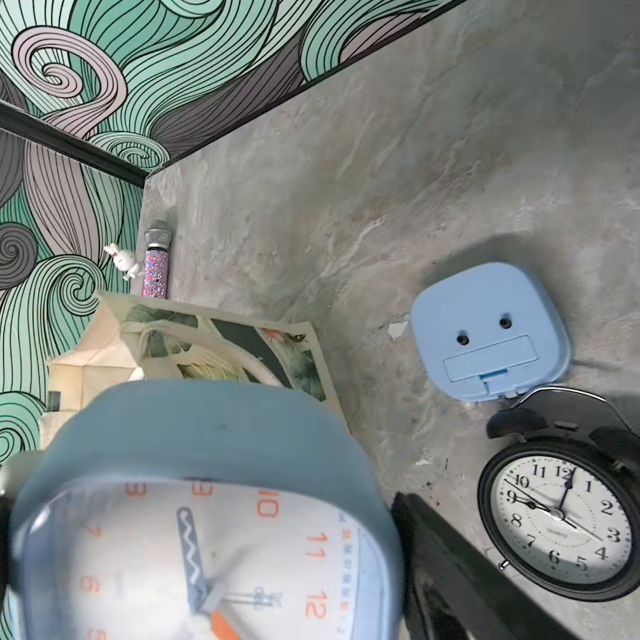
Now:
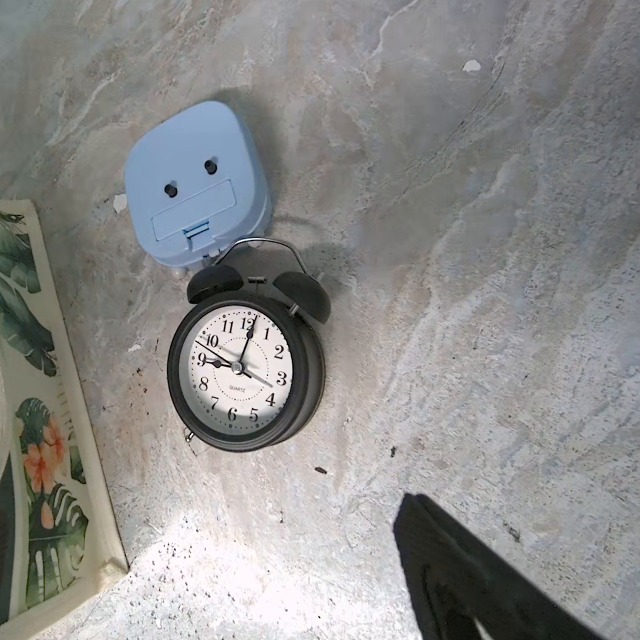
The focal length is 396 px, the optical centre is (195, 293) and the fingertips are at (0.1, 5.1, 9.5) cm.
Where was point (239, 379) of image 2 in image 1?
[558, 525]
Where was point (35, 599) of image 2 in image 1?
out of view
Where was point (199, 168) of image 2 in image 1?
[493, 324]
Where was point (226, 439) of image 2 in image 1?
[551, 581]
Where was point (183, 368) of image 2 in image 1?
[494, 503]
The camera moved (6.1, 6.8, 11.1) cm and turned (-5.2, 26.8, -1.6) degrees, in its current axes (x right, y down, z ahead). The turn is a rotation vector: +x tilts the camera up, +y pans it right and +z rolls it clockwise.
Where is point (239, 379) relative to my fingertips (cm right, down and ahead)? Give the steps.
Match in image 1: (558, 525)
Lens distortion: small, but non-square pixels can throw off triangulation
Estimated depth ≈ 22.7 cm
Right of the camera ≈ 2.5 cm
Down from the camera ≈ 4.6 cm
From the fingertips = (right, down, depth) - fingertips = (2.5, 4.6, 22.7) - (0.1, 5.1, 9.5) = (2.4, -0.5, 13.2) cm
Between the fingers? no
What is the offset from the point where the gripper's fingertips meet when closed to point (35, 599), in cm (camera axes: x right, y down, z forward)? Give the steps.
Match in image 1: out of view, so can't triangulate
Estimated depth ≈ 21.5 cm
Right of the camera ≈ -8.7 cm
Down from the camera ≈ 15.6 cm
From the fingertips = (right, down, depth) - fingertips = (-8.7, 15.6, 21.5) - (0.1, 5.1, 9.5) = (-8.8, 10.5, 12.0) cm
Between the fingers? no
